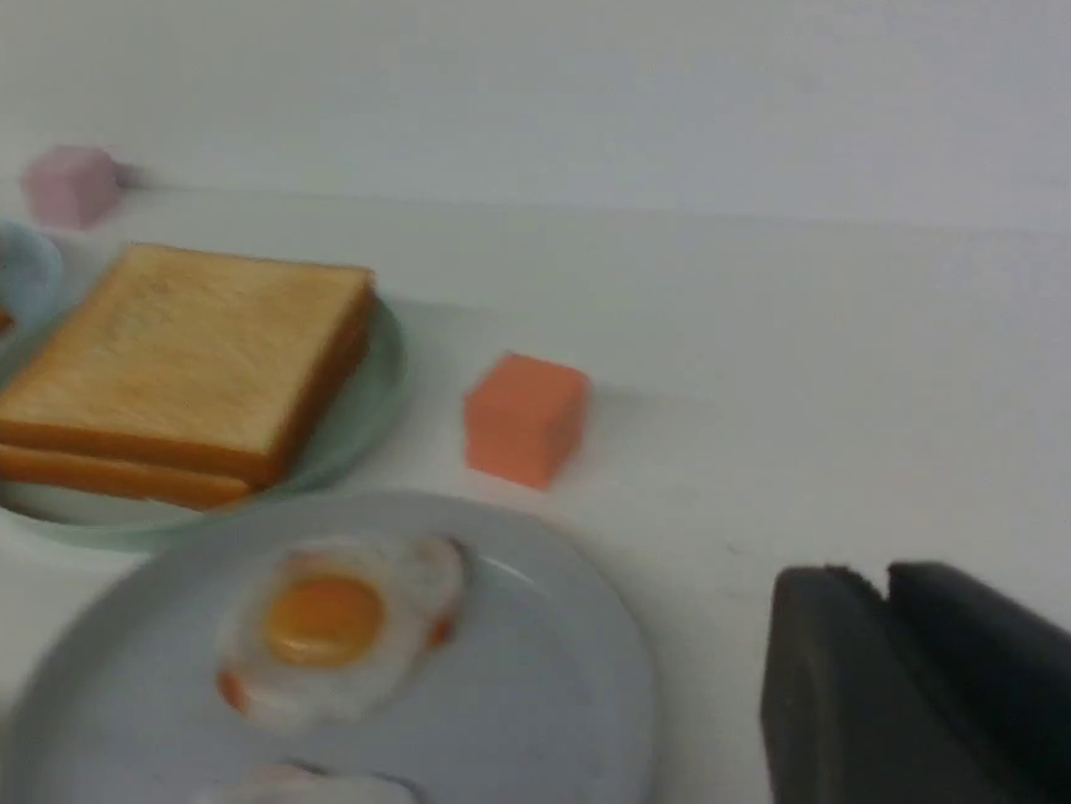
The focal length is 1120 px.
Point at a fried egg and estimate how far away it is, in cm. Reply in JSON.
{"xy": [330, 629], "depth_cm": 35.3}
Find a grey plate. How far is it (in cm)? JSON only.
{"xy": [517, 721], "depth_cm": 33.3}
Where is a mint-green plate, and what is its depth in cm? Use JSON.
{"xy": [100, 522], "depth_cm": 42.3}
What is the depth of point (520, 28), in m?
0.556
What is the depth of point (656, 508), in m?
0.407
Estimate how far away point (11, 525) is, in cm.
42.8
